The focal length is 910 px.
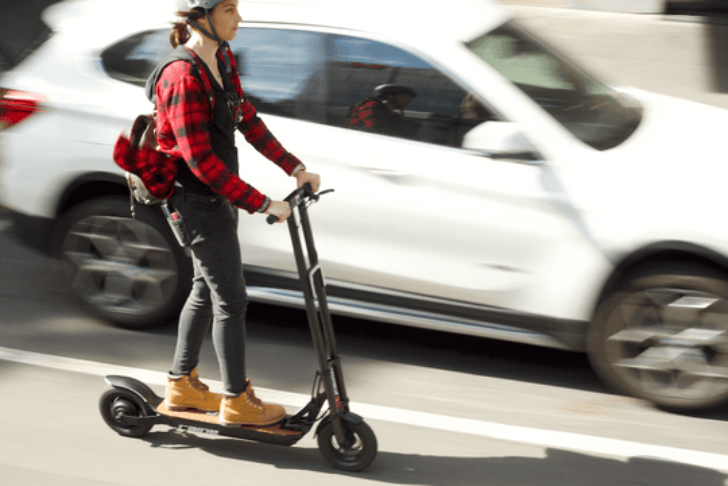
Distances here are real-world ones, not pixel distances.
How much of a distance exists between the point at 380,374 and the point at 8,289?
238 cm

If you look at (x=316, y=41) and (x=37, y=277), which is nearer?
(x=316, y=41)

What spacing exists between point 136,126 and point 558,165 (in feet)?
5.89

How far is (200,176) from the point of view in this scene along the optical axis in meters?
3.10

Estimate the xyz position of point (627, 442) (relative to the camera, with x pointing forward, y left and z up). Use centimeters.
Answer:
(379, -110, -83)

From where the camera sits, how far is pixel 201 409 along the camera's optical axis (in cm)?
370

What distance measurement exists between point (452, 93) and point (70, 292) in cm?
254

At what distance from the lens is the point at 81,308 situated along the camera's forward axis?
510cm

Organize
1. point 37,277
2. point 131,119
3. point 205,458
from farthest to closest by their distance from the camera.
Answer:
point 37,277, point 131,119, point 205,458

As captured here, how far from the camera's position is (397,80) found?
4.18m

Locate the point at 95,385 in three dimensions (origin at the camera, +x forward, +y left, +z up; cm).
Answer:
(430, 126, -66)

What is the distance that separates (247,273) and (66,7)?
180 centimetres

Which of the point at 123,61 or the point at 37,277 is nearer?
the point at 123,61

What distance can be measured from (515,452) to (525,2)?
5.92 m

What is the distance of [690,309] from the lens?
3.82 meters

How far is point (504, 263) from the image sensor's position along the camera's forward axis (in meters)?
4.04

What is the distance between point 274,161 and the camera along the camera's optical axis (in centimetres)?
361

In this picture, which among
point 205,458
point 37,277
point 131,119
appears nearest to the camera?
point 205,458

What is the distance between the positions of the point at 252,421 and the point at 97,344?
4.84ft

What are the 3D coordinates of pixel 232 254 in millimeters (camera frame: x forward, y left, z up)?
(3387, 486, -42)

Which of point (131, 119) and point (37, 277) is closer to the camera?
point (131, 119)

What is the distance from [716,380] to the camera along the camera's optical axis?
386cm

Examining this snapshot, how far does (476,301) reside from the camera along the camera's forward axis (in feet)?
13.7
